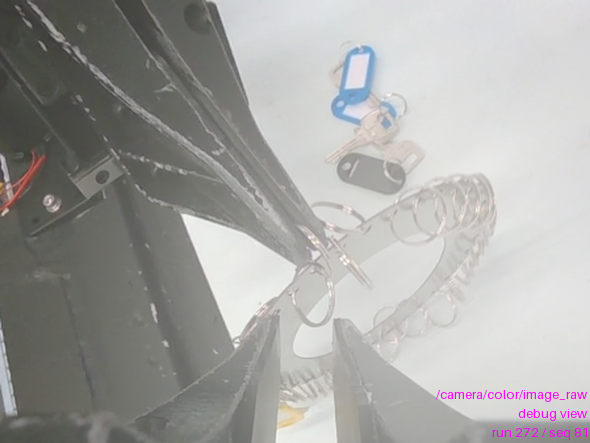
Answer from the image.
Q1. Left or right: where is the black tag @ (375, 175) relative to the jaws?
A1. Right.

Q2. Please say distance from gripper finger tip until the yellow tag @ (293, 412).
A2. 0.160 m.

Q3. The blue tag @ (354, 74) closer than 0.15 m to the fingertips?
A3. Nope.

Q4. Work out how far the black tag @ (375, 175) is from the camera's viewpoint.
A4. 0.335 m.

